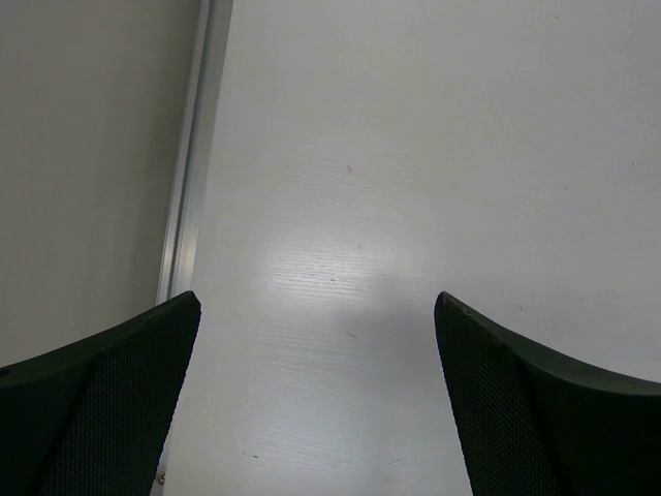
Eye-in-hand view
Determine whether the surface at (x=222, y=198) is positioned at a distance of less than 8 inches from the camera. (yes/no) no
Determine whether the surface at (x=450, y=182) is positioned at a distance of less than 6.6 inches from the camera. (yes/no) no
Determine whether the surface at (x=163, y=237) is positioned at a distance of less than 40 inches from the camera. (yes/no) yes
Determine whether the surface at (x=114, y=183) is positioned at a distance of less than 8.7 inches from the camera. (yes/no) no
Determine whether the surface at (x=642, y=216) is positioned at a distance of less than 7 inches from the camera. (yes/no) no
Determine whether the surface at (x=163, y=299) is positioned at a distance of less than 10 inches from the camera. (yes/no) no
